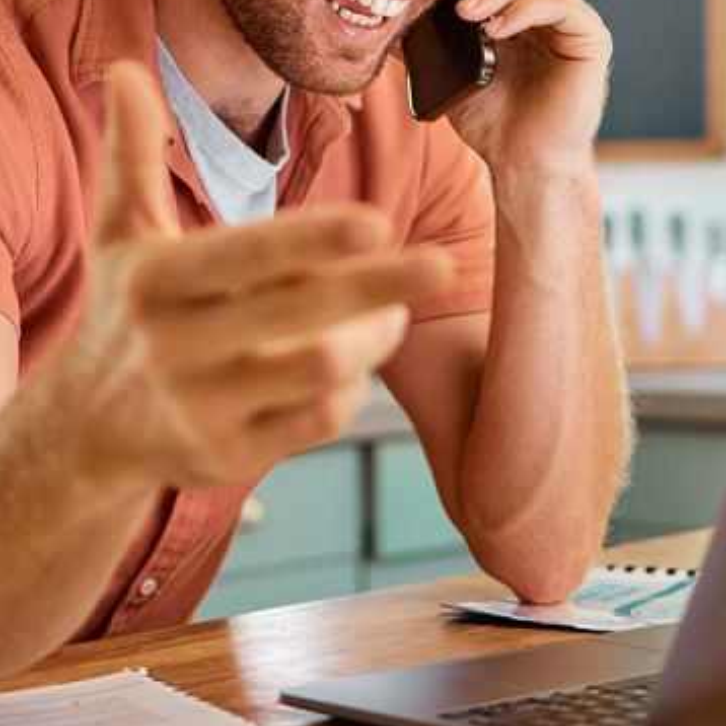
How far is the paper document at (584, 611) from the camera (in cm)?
149.4
